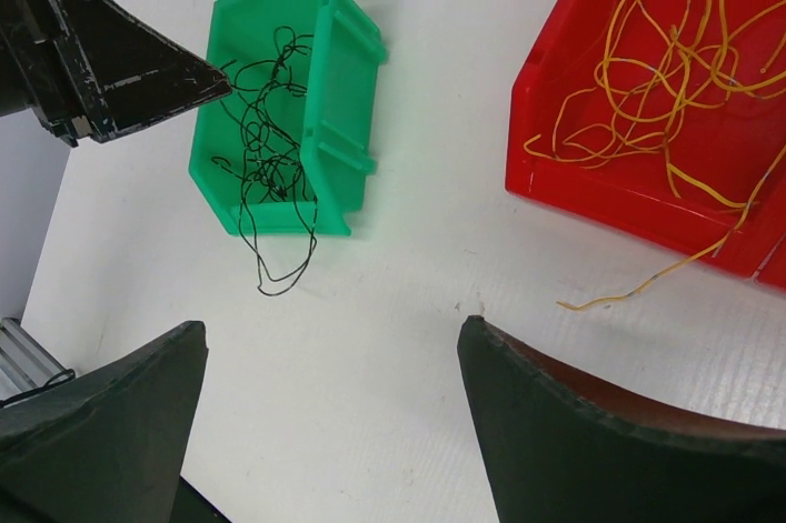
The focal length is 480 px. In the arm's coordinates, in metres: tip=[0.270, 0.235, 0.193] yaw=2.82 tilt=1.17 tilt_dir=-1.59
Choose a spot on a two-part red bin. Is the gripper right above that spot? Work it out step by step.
Two-part red bin: at (733, 138)
Where the gripper would land: (506, 346)
Error right in the picture: about 0.121 m
Error up in the picture: about 0.099 m
Picture right, in the arm's axes = (cos(yaw), sin(yaw)) = (cos(2.82), sin(2.82)) = (-0.949, 0.316)
Picture up, in the arm's axes = (-sin(yaw), cos(yaw)) = (-0.316, -0.949)
Move = error right * picture right + error up * picture up = 0.121 * (-0.949, 0.316) + 0.099 * (-0.316, -0.949) = (-0.146, -0.056) m
Target = tip + move = (0.270, 0.235) + (-0.146, -0.056) = (0.124, 0.179) m
Distance to move = sqrt((-0.146)^2 + (-0.056)^2) = 0.156 m
Lined up (within 0.02 m)? 0.156 >= 0.02, so no
